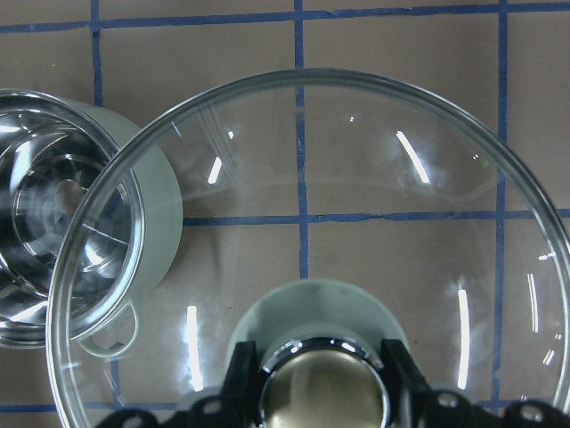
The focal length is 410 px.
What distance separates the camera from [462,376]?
0.50 meters

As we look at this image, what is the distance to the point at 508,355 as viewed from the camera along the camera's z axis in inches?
19.66

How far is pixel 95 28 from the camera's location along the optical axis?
19.15 inches

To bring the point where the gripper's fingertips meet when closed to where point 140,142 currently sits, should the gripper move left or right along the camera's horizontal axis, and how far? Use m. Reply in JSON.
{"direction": "left", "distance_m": 0.080}

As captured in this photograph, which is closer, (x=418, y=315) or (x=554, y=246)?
(x=554, y=246)

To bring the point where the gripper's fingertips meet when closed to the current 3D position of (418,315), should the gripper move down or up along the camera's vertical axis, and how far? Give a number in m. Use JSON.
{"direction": "down", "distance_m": 0.066}

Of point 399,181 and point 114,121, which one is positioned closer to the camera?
point 114,121

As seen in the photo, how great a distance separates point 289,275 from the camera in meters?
0.50

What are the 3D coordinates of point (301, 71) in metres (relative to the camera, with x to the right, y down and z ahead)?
(0.005, -0.065, 0.191)

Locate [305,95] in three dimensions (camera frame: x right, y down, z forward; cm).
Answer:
(1.8, -13.5, 48.2)

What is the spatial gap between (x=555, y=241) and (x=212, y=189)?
37.9 cm

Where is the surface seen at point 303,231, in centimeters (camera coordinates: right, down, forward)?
(1.5, 2.4, 49.7)

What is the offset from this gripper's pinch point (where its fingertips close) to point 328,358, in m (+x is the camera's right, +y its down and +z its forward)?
(0.001, -0.014, -0.031)

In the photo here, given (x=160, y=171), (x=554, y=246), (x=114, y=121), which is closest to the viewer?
(x=554, y=246)

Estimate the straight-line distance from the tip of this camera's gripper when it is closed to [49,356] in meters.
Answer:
0.12

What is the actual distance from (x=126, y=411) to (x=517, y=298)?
0.50m

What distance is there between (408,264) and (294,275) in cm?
13.8

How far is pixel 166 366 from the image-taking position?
0.52 metres

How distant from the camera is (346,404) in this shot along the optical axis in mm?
125

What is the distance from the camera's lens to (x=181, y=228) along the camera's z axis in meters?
0.48

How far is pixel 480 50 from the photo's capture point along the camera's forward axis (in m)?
0.47

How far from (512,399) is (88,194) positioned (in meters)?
0.54

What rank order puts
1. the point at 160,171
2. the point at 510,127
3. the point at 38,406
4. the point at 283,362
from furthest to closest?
the point at 38,406
the point at 510,127
the point at 160,171
the point at 283,362

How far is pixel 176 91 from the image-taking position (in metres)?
0.49

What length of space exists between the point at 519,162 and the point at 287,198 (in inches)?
12.90

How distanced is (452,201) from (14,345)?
0.48 m

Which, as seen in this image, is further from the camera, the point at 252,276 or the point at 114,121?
the point at 252,276
